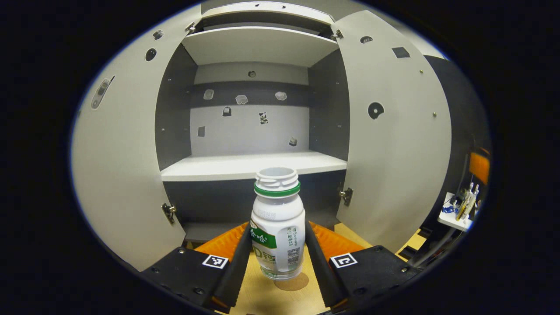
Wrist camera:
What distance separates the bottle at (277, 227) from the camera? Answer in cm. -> 9.5
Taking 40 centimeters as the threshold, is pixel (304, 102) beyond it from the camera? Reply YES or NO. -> YES
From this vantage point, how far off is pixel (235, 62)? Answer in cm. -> 42.9
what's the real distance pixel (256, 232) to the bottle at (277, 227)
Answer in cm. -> 2.7
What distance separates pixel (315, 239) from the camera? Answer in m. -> 0.099
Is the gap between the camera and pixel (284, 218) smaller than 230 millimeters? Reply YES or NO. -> YES
